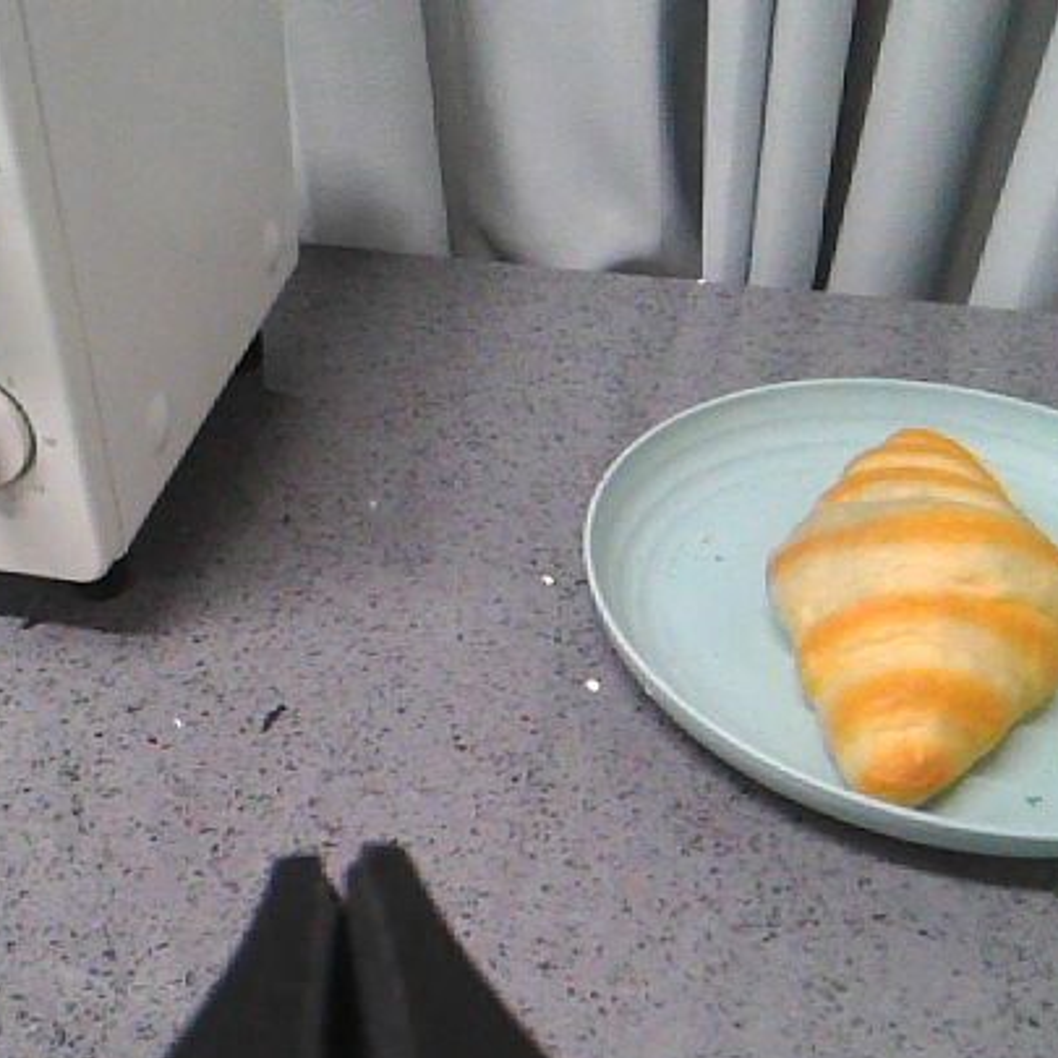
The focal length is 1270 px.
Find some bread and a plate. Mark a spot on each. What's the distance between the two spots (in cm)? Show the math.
Bread: pixel (936, 615), depth ≈ 33.6 cm
Plate: pixel (688, 515), depth ≈ 43.6 cm
Offset in the image plane ≈ 5.0 cm
Depth offset = 43.6 - 33.6 = 10.0 cm
Total distance = sqrt(offset in the image plane^2 + depth offset^2) = sqrt(5.0^2 + 10.0^2) = 11.2 cm
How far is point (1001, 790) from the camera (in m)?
0.340
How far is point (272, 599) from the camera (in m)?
0.417
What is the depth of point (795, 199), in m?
0.549
